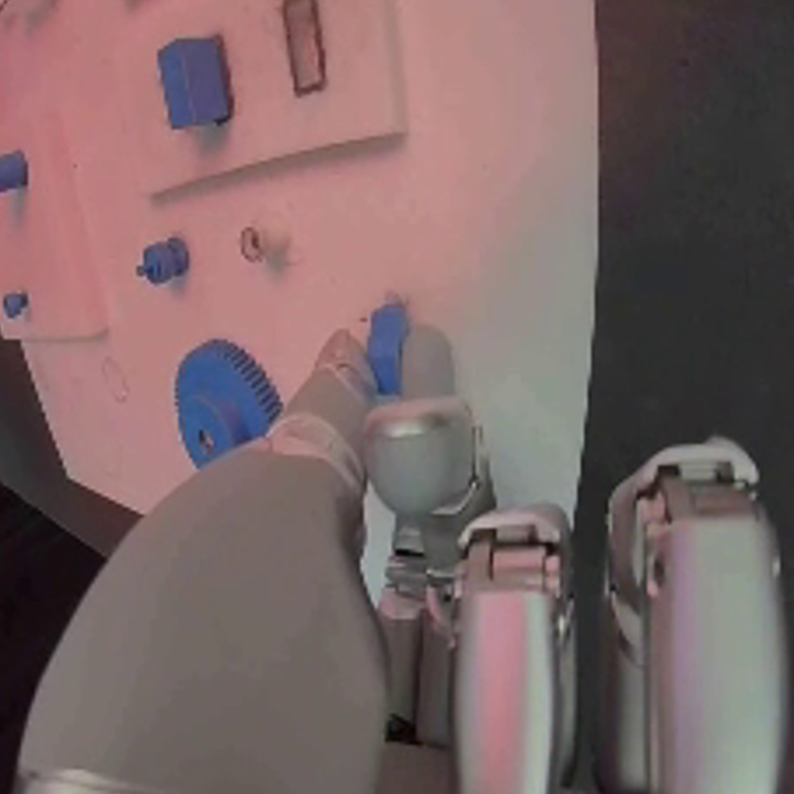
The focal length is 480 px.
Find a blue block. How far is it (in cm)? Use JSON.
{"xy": [194, 68], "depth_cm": 12.5}
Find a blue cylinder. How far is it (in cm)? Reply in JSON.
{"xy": [8, 173], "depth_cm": 20.0}
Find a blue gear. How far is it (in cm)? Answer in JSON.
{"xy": [222, 393], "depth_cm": 19.6}
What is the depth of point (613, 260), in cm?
11.0
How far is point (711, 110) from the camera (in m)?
0.081
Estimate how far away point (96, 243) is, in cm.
22.2
